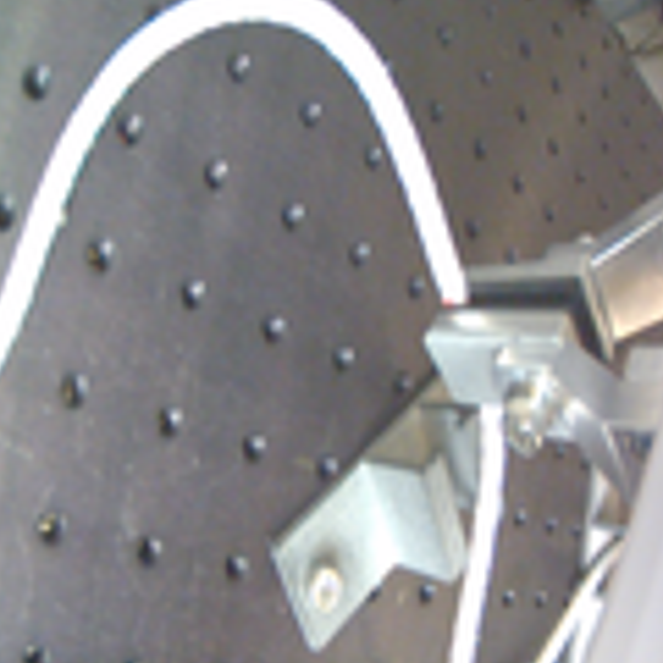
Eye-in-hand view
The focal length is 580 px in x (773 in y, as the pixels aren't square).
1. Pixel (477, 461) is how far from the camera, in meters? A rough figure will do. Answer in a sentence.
Measured from the camera, pixel (477, 461) is 0.17 m away.
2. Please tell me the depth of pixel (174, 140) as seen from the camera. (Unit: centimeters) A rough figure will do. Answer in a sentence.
The range from the camera to pixel (174, 140) is 14 cm.
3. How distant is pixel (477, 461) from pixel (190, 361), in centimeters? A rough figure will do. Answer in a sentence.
Pixel (190, 361) and pixel (477, 461) sit about 8 cm from each other.
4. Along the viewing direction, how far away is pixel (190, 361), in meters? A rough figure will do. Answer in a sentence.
The distance from the camera to pixel (190, 361) is 0.14 m.
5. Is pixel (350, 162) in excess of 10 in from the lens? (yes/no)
No.
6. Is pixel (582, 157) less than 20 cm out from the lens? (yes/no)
No.
